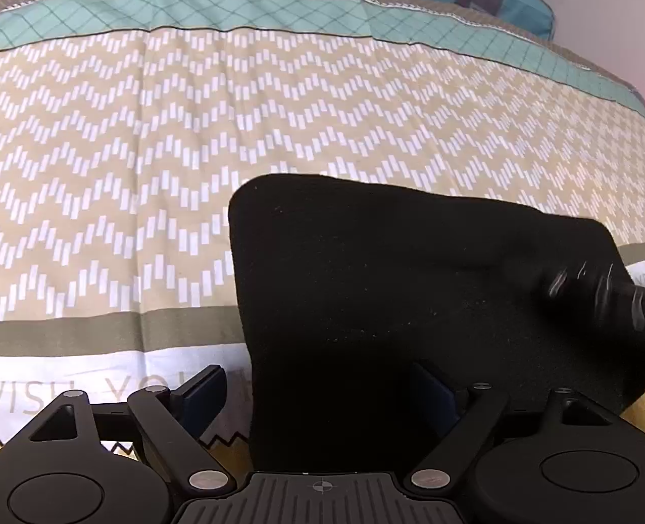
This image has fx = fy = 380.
Measured from the camera, the patterned bedspread at pixel [77, 178] is 209 mm away.
Looking through the camera, point [184, 101] is about 257 mm away.
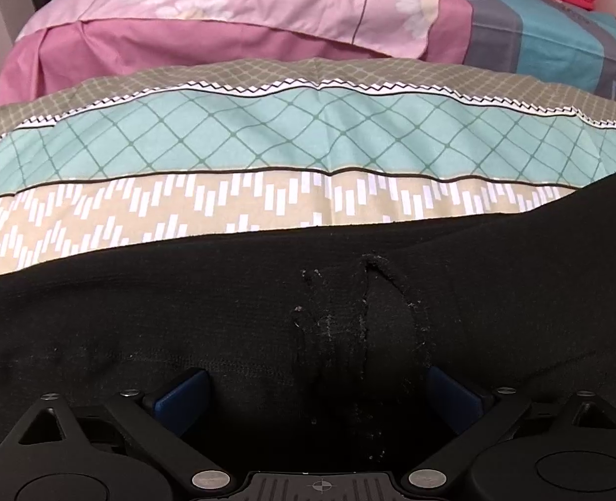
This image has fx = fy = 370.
Measured from the camera, point [344, 251] is 180 mm away.
Looking through the camera, the bed at pixel [225, 196] is about 214 mm away.
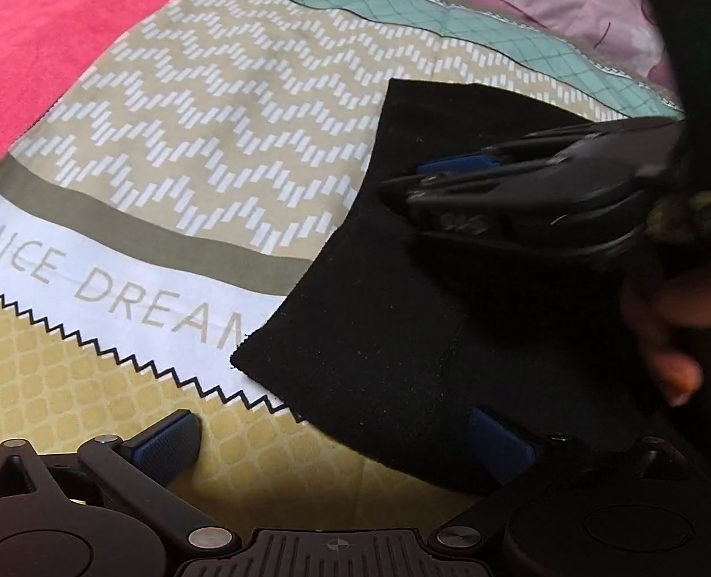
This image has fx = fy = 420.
Measured from the camera, point [214, 155] is 226 mm away.
Looking through the camera, the black pants at pixel [408, 290] is about 188 mm away.
